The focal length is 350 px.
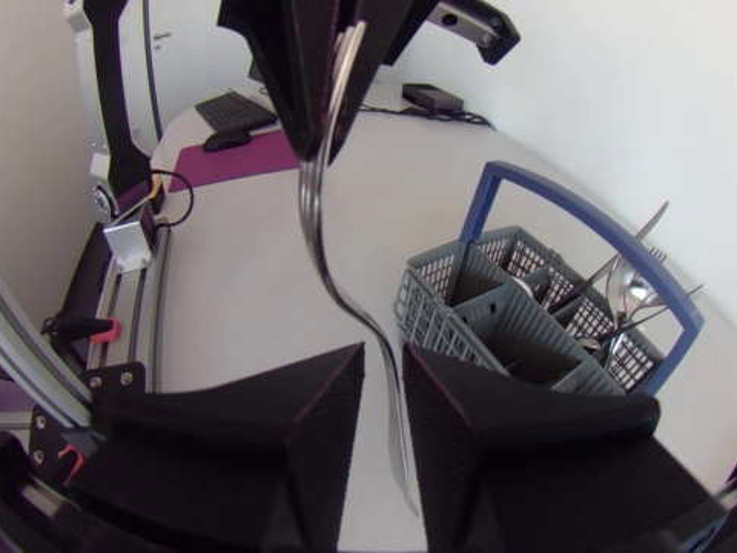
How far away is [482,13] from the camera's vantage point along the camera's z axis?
0.359 ft

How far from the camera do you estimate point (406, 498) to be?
0.256 metres

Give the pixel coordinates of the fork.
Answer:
(313,200)

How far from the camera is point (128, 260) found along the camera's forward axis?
0.390 m

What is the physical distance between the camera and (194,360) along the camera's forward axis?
34.7 cm

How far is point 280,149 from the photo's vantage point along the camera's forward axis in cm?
75.5

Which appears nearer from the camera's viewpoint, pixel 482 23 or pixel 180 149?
pixel 482 23

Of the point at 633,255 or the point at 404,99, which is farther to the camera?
the point at 404,99

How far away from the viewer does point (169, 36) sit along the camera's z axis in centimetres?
183.2

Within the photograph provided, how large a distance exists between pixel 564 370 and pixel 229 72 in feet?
9.189

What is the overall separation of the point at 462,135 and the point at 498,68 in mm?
278

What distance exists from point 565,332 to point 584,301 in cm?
7.4

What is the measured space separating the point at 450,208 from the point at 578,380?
41.9cm

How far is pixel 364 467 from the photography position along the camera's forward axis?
0.277m

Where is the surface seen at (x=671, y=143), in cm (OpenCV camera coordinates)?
(60.9, -26.1, 46.5)

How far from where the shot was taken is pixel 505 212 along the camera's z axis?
0.601m

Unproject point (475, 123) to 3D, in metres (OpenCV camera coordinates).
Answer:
(0.335, -0.484, 0.996)
